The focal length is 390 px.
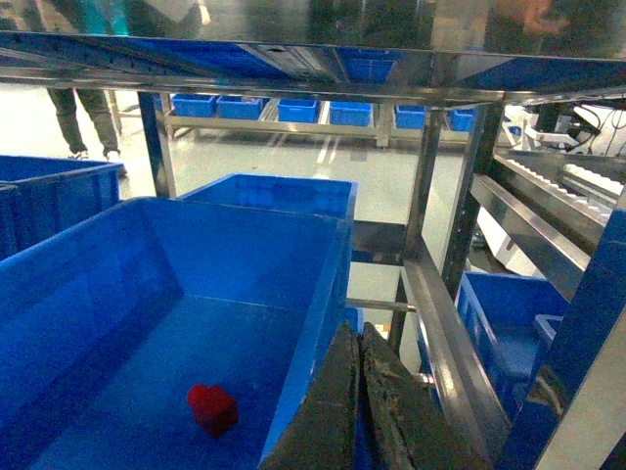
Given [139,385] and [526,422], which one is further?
[139,385]

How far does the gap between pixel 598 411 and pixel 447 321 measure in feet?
1.378

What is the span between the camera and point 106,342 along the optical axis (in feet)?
1.739

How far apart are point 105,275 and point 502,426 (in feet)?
1.710

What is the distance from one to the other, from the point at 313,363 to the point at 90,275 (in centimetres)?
36.3

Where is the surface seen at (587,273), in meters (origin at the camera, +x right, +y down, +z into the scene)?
(0.149, 0.016, 0.218)

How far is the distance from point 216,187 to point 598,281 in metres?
0.800

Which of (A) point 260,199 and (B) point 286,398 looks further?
(A) point 260,199

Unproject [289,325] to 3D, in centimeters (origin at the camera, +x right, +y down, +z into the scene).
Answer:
(-4.6, 12.2, 58.9)

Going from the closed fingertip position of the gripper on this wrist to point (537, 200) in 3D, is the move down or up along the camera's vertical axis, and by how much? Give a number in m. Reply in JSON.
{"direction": "up", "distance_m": 0.100}

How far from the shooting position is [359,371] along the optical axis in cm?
8.7

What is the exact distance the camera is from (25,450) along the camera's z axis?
38.4cm

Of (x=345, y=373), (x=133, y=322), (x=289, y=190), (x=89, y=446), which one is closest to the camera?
(x=345, y=373)

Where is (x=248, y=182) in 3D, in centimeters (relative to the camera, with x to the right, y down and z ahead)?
(-18.4, -16.2, 102.4)

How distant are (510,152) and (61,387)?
3.108 feet

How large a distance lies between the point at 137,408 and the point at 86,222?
0.235 m

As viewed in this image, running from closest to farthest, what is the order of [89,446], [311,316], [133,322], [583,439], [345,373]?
[345,373] → [583,439] → [311,316] → [89,446] → [133,322]

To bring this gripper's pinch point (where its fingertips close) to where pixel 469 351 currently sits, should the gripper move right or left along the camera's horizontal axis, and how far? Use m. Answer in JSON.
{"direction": "right", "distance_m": 0.200}

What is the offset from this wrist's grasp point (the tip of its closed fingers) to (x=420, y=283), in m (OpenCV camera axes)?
(0.201, 0.059, 0.720)

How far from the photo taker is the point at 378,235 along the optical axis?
103.8 cm

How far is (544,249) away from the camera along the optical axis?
1.760 ft

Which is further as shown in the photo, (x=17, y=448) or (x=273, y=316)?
(x=273, y=316)

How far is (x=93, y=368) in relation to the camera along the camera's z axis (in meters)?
0.486

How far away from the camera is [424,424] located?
0.222 feet

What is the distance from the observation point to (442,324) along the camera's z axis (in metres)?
0.649

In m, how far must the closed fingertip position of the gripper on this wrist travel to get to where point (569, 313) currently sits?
0.191

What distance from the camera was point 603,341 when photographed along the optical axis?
20.3 centimetres
